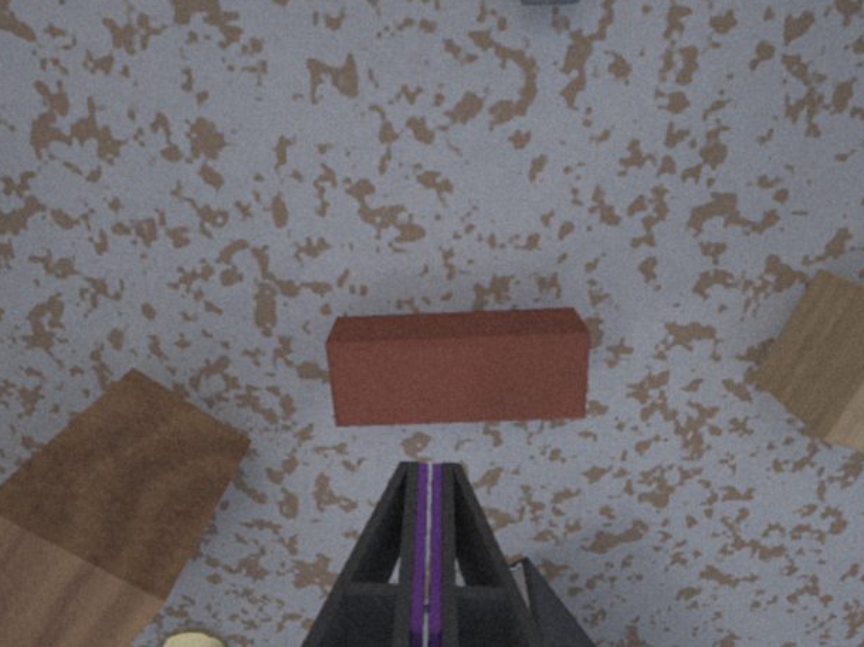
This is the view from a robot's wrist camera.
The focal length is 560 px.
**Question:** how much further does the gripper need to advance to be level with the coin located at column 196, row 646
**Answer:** Still 3.4 cm.

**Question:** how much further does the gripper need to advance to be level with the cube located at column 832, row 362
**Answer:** Still 2.1 cm.

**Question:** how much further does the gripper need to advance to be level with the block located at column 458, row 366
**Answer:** Still 2.1 cm.

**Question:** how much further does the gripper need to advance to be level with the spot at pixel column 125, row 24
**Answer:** Still 4.0 cm.

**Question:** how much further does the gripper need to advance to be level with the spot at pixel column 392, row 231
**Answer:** Still 3.9 cm.

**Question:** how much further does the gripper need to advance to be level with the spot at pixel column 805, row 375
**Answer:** Still 2.5 cm.

